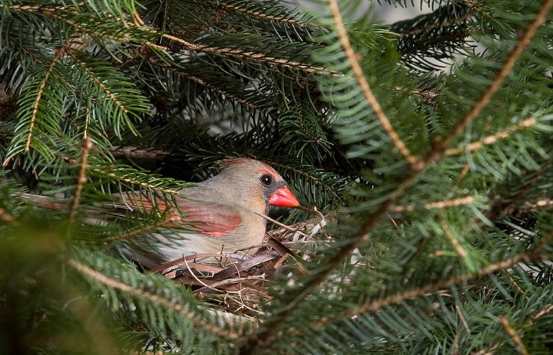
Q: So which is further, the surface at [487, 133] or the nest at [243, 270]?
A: the nest at [243, 270]
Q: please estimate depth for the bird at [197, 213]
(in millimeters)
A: roughly 763 mm
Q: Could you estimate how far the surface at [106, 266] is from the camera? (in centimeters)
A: roughly 40.7 cm
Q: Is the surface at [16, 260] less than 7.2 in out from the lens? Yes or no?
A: no
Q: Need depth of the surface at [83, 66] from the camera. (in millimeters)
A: roughly 556 mm
